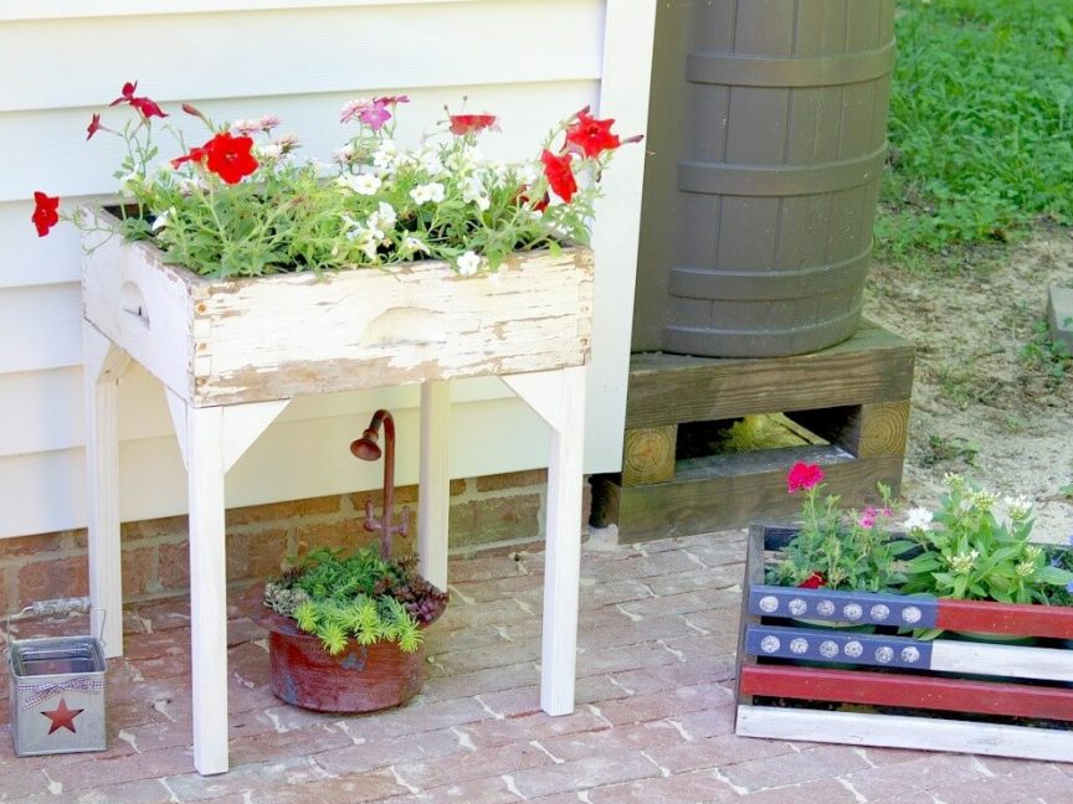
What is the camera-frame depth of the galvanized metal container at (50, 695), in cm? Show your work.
Edge pixels: (56, 636), (56, 754)
Physical size across the line of sight ≈ 21.7 cm
Size in the image = 754 − 636 = 118 px
Focal length ≈ 1720 px
Distance = focal length × physical size / size in the image = 1720 × 21.7 / 118 = 316.3 cm
